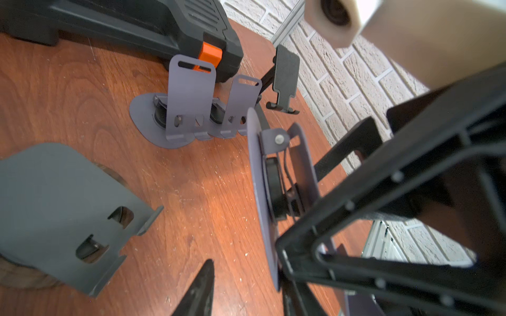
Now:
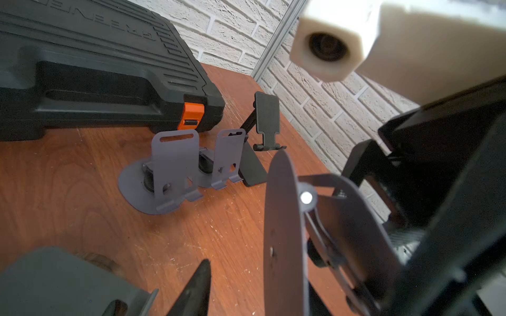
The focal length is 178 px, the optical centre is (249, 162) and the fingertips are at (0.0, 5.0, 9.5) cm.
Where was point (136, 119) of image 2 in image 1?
[152, 48]
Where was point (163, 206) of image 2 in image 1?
[173, 137]
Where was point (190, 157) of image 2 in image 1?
[205, 95]
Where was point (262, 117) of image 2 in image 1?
[281, 74]
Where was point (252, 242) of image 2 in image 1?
[252, 195]
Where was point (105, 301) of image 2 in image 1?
[113, 206]
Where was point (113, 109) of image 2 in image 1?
[130, 30]
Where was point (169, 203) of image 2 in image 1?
[179, 136]
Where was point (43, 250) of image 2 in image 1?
[58, 146]
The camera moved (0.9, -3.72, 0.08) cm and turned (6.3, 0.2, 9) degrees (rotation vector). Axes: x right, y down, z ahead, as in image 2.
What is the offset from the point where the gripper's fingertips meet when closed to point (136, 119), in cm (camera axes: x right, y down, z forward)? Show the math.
Same point in image 1: (152, 48)
Lens distortion: small, but non-square pixels can throw off triangulation
Depth by eye ≈ 24.1 cm
Right of the camera ≈ -15.3 cm
Down from the camera ≈ -5.5 cm
From the fingertips = (right, down, depth) - fingertips = (-15.3, -5.5, 24.1) - (0.0, 5.0, 9.5) = (-15.3, -10.5, 14.6) cm
Between the fingers? no
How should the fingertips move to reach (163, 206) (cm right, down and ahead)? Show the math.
Same point in image 1: (173, 137)
Lens distortion: small, but non-square pixels can throw off triangulation
Depth by eye ≈ 19.9 cm
Right of the camera ≈ -9.6 cm
Down from the camera ≈ 4.6 cm
From the fingertips = (right, down, depth) - fingertips = (-9.6, 4.6, 19.9) - (0.0, 5.0, 9.5) = (-9.6, -0.4, 10.4) cm
Between the fingers? no
